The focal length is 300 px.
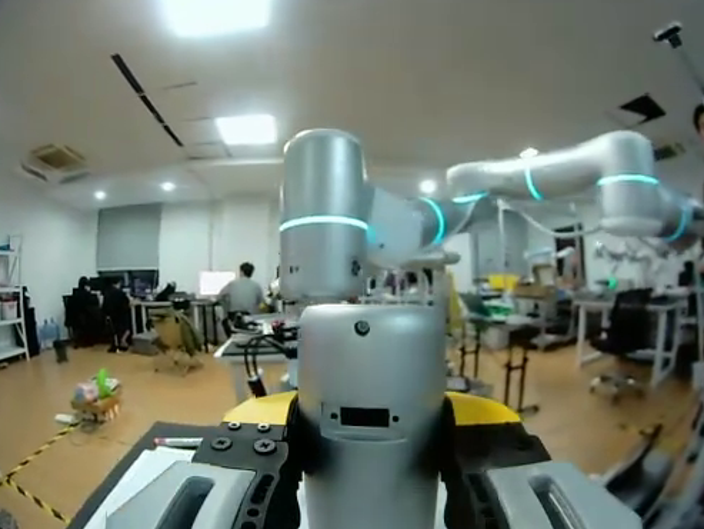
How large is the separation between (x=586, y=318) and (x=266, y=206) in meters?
4.877

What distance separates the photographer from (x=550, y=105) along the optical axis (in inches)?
83.47

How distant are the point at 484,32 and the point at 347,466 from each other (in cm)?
226.9

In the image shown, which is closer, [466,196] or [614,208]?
[614,208]

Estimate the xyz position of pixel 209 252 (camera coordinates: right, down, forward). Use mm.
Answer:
(-2343, -197, 4571)

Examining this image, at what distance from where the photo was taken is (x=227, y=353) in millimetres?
1261

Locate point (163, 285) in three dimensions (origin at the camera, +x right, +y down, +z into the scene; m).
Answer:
(-3.183, 0.341, 4.381)

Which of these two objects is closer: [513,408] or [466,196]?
[466,196]

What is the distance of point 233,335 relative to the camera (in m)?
1.483

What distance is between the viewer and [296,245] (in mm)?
298

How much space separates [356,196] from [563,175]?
1.330 ft

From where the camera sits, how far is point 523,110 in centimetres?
233.7

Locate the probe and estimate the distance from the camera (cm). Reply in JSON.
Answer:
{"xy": [370, 485], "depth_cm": 7.1}

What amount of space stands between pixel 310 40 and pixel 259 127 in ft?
4.491

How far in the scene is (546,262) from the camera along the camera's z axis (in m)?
3.727

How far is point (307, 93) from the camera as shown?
233.1 centimetres

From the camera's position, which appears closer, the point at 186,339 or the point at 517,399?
the point at 517,399

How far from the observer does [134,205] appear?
14.453 ft
